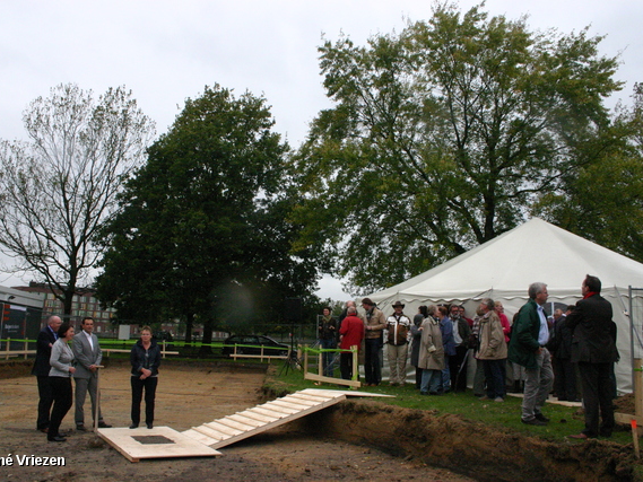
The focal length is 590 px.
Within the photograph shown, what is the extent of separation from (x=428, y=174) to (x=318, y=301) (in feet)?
47.5

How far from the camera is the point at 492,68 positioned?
22.0 m

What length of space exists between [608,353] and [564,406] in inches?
119

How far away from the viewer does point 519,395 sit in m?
10.5

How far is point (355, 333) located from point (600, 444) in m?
6.68

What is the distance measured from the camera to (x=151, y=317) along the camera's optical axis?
103 ft

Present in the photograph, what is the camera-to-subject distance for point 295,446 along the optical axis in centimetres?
869

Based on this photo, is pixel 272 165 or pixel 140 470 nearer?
pixel 140 470

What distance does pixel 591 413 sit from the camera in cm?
635

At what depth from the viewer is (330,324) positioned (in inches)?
603

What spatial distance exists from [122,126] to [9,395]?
1965 cm

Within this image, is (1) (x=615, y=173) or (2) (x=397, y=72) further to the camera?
(2) (x=397, y=72)

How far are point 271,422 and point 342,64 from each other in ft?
63.6

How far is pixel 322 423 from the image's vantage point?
9.83m

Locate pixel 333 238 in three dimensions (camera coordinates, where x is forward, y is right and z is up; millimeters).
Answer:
(23895, 503, 92)

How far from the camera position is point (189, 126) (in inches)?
1256

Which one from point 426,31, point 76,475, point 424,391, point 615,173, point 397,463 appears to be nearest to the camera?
point 76,475

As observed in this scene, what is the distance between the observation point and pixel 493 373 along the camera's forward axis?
32.5ft

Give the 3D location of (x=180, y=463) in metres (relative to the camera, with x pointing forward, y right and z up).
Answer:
(7.20, -1.74, -2.73)

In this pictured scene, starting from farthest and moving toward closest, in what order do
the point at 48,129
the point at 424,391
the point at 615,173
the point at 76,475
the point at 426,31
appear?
the point at 48,129 > the point at 426,31 > the point at 615,173 > the point at 424,391 > the point at 76,475

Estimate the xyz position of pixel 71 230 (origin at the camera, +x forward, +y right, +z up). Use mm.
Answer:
(30225, -12892, 525)

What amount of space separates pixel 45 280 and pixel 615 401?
97.1ft

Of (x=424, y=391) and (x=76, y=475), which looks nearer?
(x=76, y=475)
